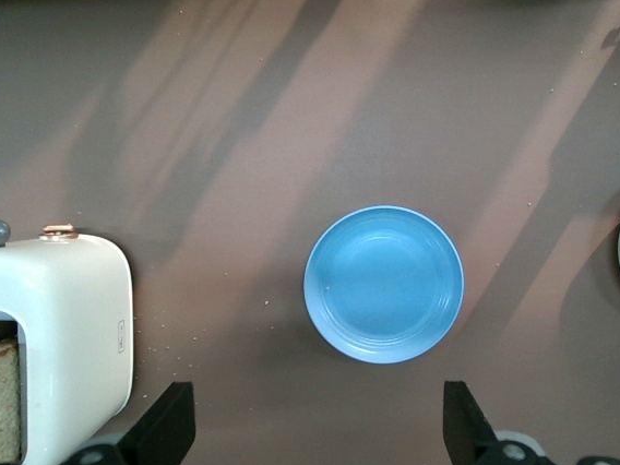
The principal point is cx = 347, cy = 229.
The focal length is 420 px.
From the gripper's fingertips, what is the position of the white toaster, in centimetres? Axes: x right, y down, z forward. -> (-25.4, 3.6, 22.9)
